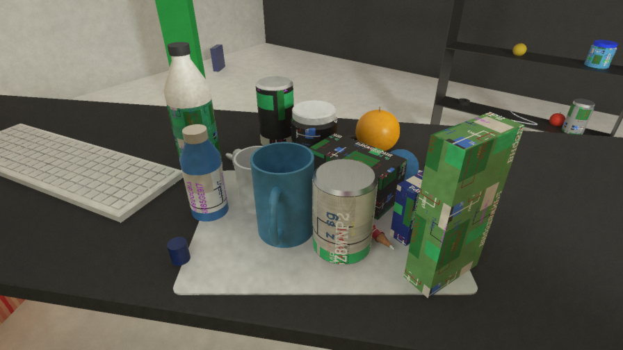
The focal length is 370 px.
A straight line from the bottle located at (x=203, y=175) to the keyboard located at (x=82, y=171) would be 10.4 inches long.
A straight line from the can located at (x=343, y=210) to the mug located at (x=287, y=192) would be 2.8 inches long.
A straight line from pixel (x=177, y=167) to pixel (x=257, y=208) would be 9.9 inches long.
A straight line from pixel (x=128, y=298) to pixel (x=163, y=161) would be 11.9 inches long.
